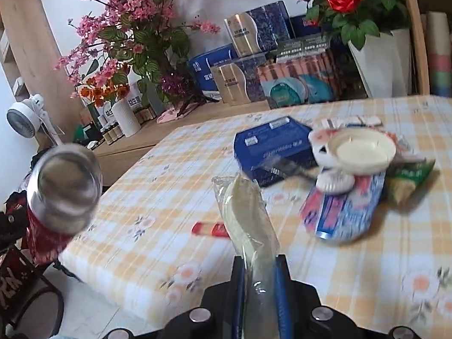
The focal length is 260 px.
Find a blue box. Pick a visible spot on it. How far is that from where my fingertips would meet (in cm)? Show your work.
Where the fingertips would meet: pixel (261, 272), depth: about 12.9 cm
Blue box: pixel (283, 137), depth: about 44.1 cm
Ahead = object depth - fingertip depth = 44.1 - 12.9 = 31.2 cm
Right of the fingertips: about 4.0 cm
Down from the fingertips: about -14.3 cm
Total distance = sqrt(ahead^2 + right^2 + down^2) = sqrt(31.2^2 + 4.0^2 + (-14.3)^2) = 34.6 cm
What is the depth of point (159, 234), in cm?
40.2
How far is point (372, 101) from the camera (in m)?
0.55
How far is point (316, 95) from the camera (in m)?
0.63
